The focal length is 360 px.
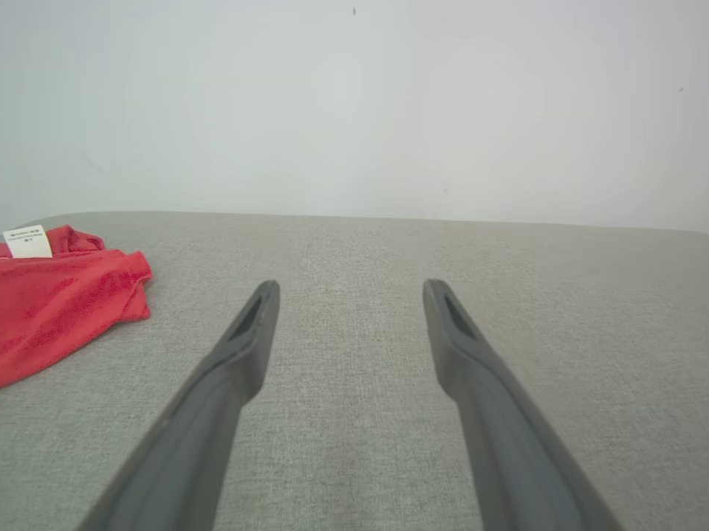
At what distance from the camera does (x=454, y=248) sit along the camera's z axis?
0.39 m

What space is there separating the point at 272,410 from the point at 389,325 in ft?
0.35

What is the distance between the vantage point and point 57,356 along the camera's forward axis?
0.709ft

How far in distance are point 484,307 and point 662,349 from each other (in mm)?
139

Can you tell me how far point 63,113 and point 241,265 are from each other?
0.44 m

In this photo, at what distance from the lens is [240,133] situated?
56.1 cm

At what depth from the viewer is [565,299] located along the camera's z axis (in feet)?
1.04

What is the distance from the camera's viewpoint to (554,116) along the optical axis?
1.960ft

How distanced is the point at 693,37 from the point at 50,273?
0.90 meters

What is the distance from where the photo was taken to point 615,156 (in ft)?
2.10

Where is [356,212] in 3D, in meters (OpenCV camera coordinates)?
(0.002, -0.094, 0.646)

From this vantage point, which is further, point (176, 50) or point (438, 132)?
point (438, 132)

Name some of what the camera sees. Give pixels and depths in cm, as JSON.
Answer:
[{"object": "white label", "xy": [29, 243], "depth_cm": 25.9}]

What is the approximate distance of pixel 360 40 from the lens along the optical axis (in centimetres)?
52.0

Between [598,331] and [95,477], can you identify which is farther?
[598,331]

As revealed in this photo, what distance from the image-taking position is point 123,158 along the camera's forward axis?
1.824ft

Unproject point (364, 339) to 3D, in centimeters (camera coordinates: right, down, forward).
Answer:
(0.7, 5.3, 25.3)

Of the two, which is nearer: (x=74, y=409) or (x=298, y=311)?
(x=74, y=409)
